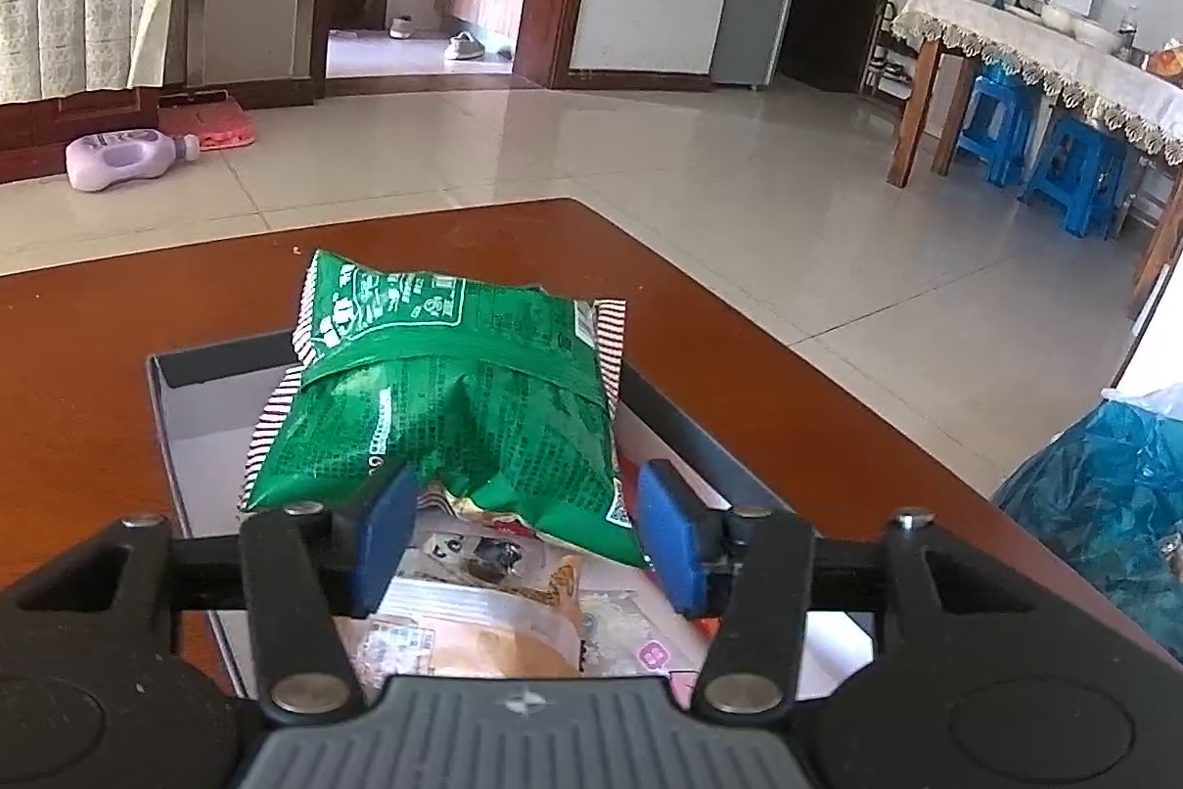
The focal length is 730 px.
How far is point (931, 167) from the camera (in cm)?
275.9
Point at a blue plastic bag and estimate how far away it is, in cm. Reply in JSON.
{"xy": [1136, 503], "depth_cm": 58.3}
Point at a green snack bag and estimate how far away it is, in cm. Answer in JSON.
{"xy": [442, 404], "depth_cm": 19.2}
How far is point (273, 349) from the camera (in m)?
0.244
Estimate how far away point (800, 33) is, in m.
4.158
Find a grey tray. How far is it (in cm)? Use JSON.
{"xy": [194, 410], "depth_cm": 22.7}
